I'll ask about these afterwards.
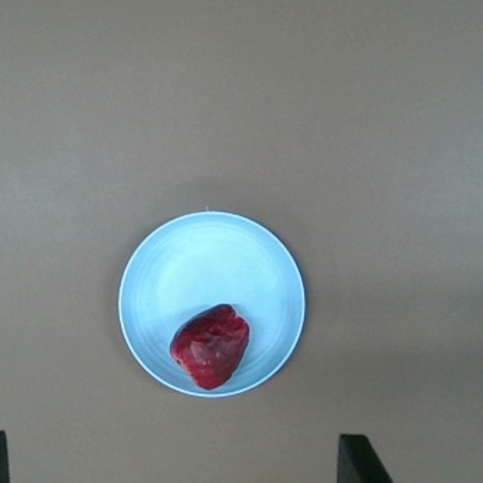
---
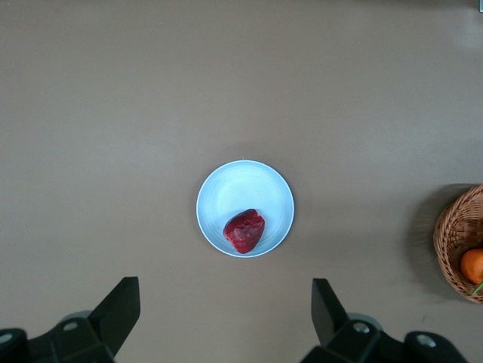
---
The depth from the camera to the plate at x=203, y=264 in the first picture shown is 61.6 cm.
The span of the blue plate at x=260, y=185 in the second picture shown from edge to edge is 19.9 cm.
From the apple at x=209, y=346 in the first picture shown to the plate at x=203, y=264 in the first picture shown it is 10.8 cm.
